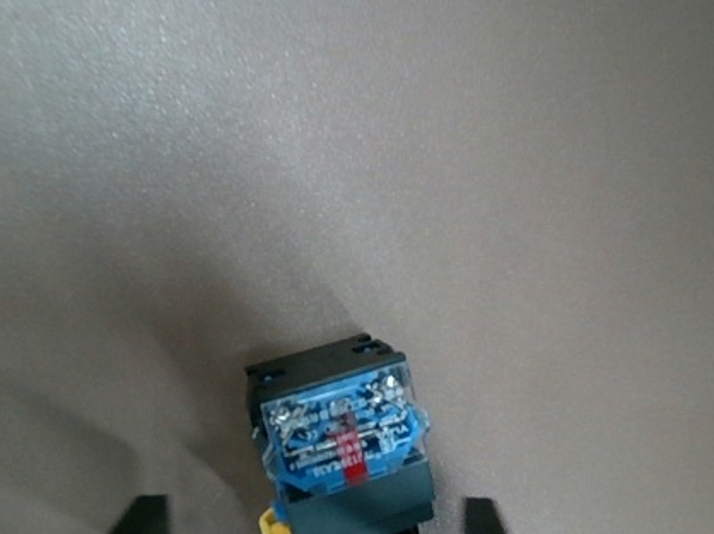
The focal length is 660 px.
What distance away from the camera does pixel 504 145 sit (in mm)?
167

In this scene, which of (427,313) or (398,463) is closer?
(398,463)

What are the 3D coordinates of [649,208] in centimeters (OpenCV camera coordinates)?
(8.0, -1.6, 18.1)

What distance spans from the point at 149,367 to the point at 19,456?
1.33 inches

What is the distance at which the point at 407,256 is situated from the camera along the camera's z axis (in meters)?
0.164

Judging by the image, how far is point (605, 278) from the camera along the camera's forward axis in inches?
7.09

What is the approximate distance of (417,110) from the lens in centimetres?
15.9

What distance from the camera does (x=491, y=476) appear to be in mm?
179

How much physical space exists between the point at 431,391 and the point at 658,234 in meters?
0.077

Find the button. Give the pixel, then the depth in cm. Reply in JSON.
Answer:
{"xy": [344, 480], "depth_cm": 13.7}

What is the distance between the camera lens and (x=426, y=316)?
167mm

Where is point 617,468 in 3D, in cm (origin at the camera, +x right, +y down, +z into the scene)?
(7.6, 5.8, 19.0)

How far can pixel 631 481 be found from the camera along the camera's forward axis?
19.2 centimetres

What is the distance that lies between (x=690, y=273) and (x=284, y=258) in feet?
0.383

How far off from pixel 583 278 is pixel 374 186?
0.210ft

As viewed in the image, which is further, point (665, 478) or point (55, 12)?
point (665, 478)

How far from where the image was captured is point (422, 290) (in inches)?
6.54

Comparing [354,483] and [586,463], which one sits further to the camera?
[586,463]
